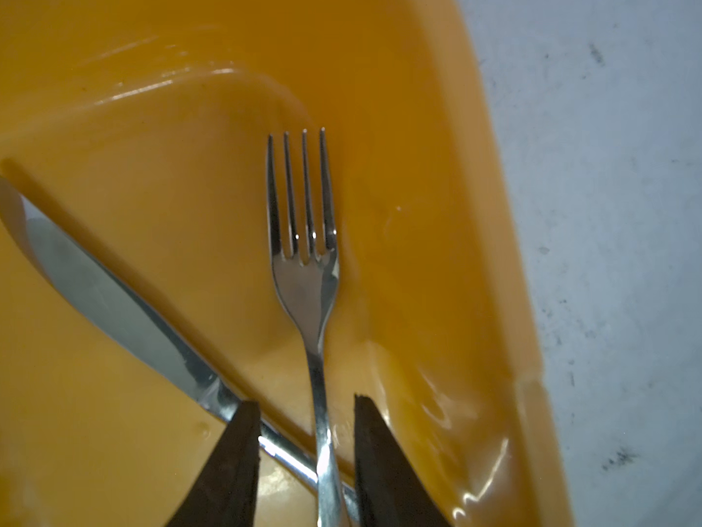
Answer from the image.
**Question:** From the camera's view, the fork at (306, 282) is on which side of the knife at (104, 299): right or left?
**Answer:** Right.

**Question:** If I flick the knife at (104, 299) sideways toward whichever left-or-right border of the image is farthest, does it go right or left?
**Answer:** Right.

